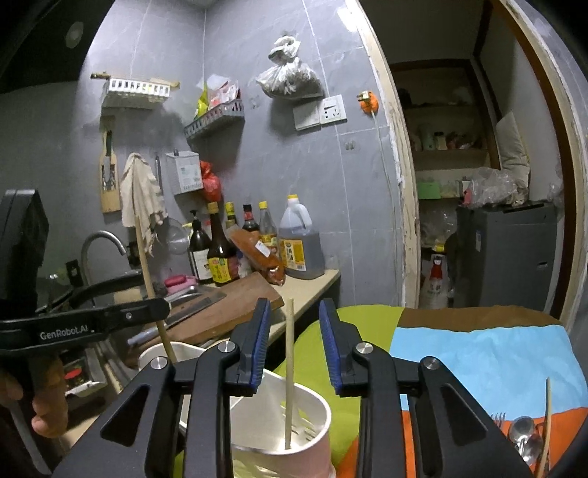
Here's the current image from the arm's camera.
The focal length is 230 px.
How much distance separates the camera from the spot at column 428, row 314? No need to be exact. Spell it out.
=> three hundred forty millimetres
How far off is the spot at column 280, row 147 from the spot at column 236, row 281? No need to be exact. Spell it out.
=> four hundred fifty-eight millimetres
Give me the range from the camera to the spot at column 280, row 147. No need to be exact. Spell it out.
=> seven hundred thirteen millimetres
